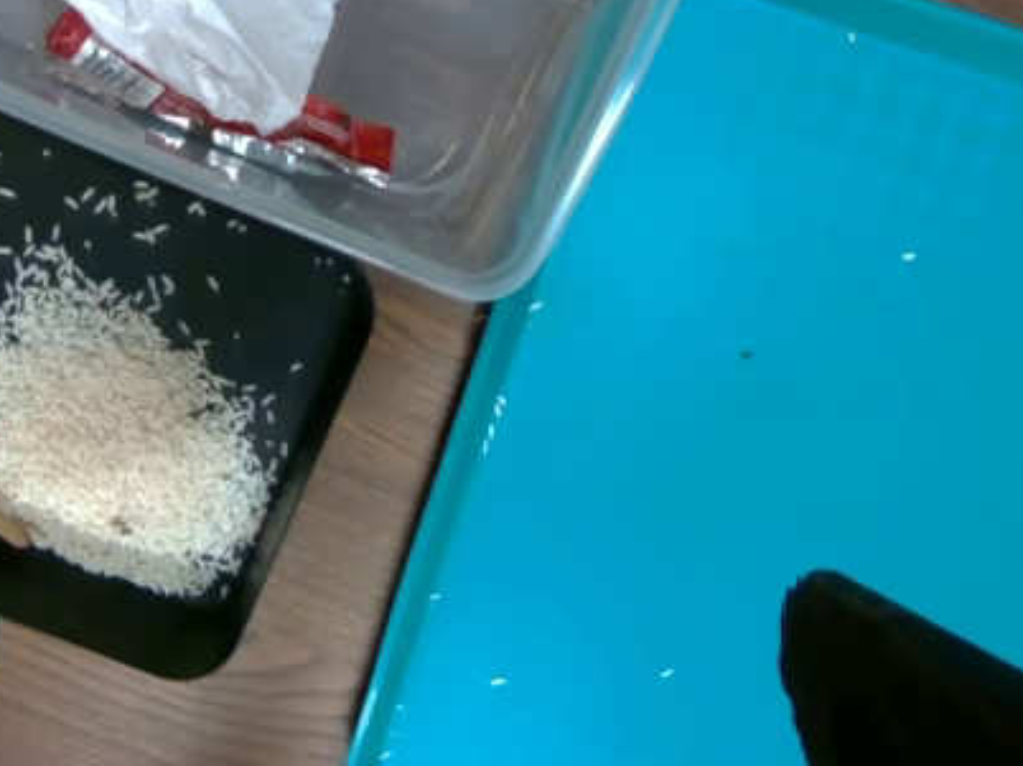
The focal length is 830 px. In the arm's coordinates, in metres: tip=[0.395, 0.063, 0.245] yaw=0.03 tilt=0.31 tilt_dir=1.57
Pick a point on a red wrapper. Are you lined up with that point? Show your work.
Red wrapper: at (324, 133)
Spot straight below the gripper: (384, 306)
Gap right in the image ≈ -0.021 m
Gap up in the image ≈ 0.067 m
Image right, in the arm's axes = (cos(yaw), sin(yaw)) = (cos(0.03), sin(0.03)) = (1.000, 0.030)
Image up, in the arm's axes = (-sin(yaw), cos(yaw)) = (-0.030, 1.000)
Move = gap right × image right + gap up × image up = -0.021 × (1.000, 0.030) + 0.067 × (-0.030, 1.000) = (-0.023, 0.066) m
Target = tip + move = (0.395, 0.063) + (-0.023, 0.066) = (0.372, 0.129) m
Distance to move = √((-0.023)² + 0.066²) = 0.070 m
Lined up (within 0.02 m)? 0.070 ≥ 0.02, so no
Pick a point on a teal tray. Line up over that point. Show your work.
Teal tray: at (843, 347)
Spot straight below the gripper: (384, 306)
Gap right in the image ≈ 0.190 m
Gap up in the image ≈ -0.015 m
Image right, in the arm's axes = (cos(yaw), sin(yaw)) = (cos(0.03), sin(0.03)) = (1.000, 0.030)
Image up, in the arm's axes = (-sin(yaw), cos(yaw)) = (-0.030, 1.000)
Move = gap right × image right + gap up × image up = 0.190 × (1.000, 0.030) + (-0.015) × (-0.030, 1.000) = (0.190, -0.009) m
Target = tip + move = (0.395, 0.063) + (0.190, -0.009) = (0.585, 0.054) m
Distance to move = √(0.190² + (-0.009)²) = 0.190 m
Lined up to begin with (within 0.02 m)? 0.190 ≥ 0.02, so no
